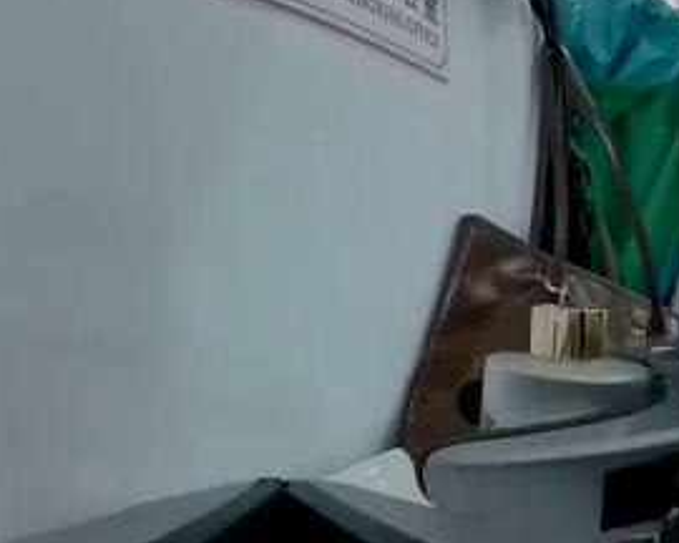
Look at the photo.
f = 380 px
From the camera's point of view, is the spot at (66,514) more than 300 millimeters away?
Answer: Nope.
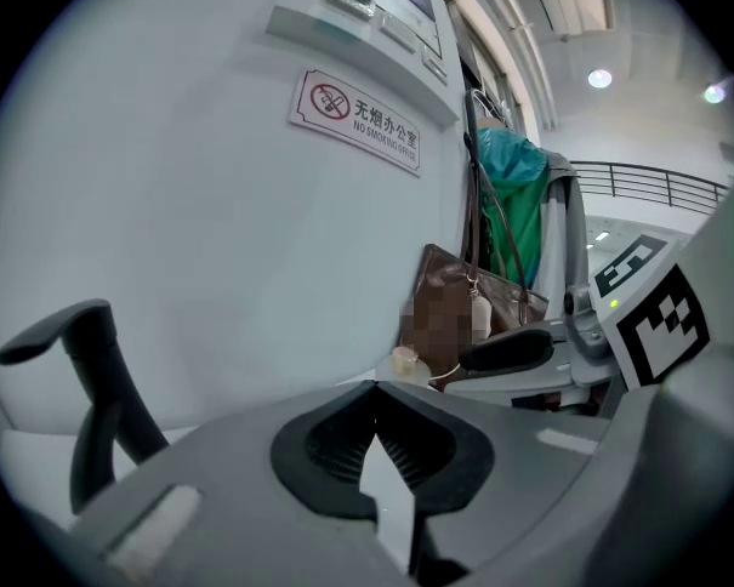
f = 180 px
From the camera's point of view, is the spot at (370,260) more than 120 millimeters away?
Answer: Yep.
